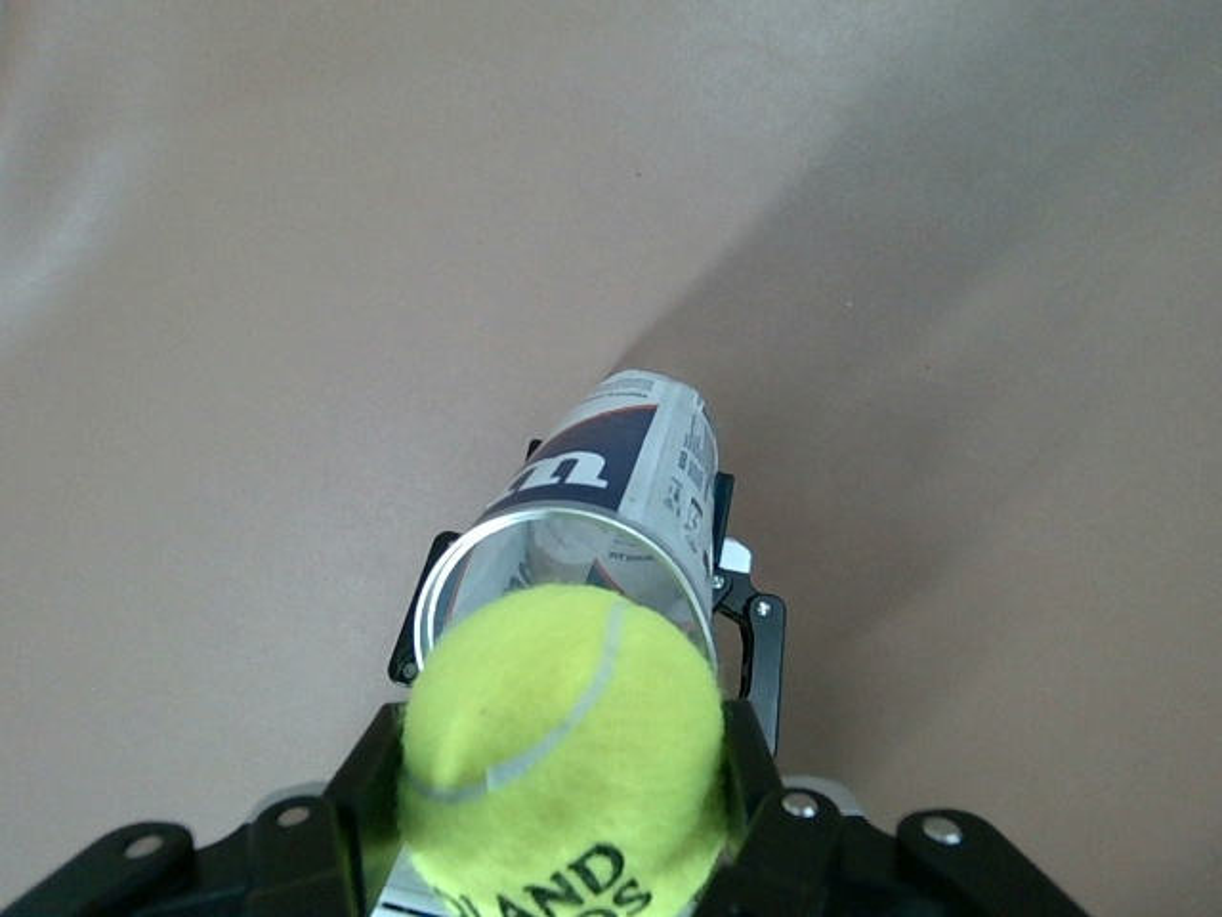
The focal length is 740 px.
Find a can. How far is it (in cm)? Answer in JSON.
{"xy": [604, 507], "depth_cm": 18.1}
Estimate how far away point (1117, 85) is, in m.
0.31
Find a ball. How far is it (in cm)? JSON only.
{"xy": [562, 788], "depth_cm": 11.8}
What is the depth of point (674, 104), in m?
0.33
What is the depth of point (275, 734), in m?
0.46
